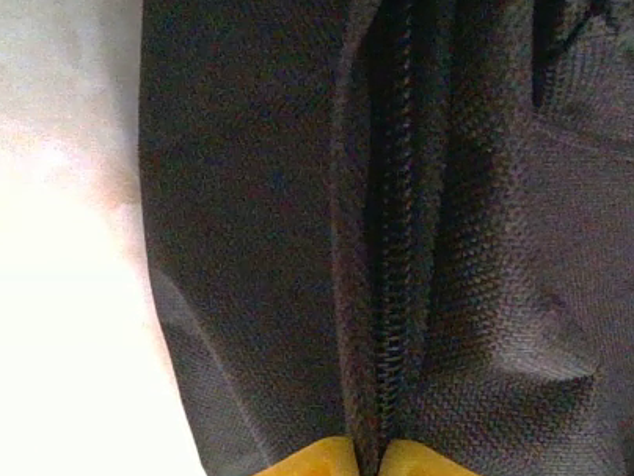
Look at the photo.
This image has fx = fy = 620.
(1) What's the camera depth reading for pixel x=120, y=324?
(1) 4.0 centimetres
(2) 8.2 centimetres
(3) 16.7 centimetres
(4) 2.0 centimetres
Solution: (3) 16.7 centimetres
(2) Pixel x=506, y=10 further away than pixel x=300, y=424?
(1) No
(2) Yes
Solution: (1) No
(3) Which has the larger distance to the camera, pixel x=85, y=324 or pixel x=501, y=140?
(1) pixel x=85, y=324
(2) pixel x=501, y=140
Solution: (1) pixel x=85, y=324
